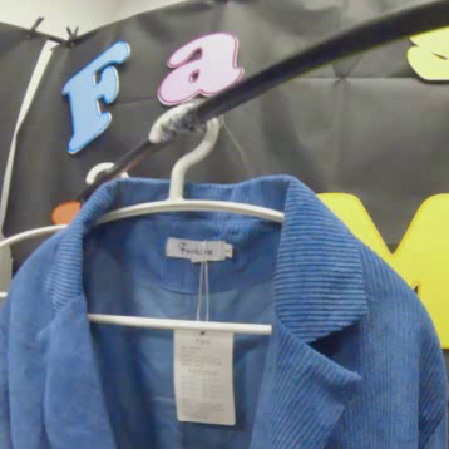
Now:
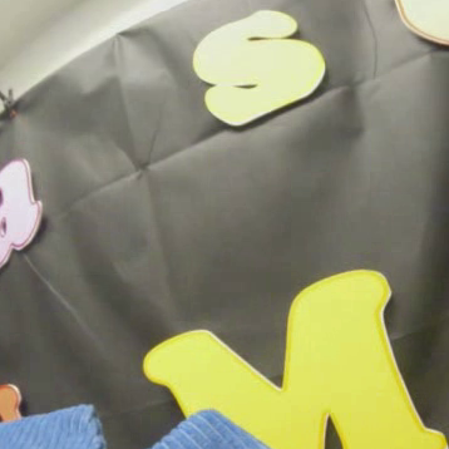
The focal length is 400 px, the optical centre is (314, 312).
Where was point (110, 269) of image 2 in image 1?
[289, 136]
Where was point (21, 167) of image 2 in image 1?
[229, 39]
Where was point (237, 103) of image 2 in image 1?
[430, 64]
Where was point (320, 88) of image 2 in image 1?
out of view
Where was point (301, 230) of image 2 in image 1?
[446, 161]
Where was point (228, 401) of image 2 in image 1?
hidden
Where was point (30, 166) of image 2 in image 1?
[237, 41]
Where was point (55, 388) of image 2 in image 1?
hidden
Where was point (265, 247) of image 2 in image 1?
[417, 162]
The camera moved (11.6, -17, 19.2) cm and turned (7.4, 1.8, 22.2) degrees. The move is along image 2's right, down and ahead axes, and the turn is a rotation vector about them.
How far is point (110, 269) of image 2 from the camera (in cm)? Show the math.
Same point in image 1: (289, 136)
Lens distortion: too large to triangulate
Estimated depth ≈ 55.8 cm
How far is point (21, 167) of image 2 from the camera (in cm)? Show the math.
Same point in image 1: (229, 39)
Lens distortion: too large to triangulate
Estimated depth ≈ 58.9 cm
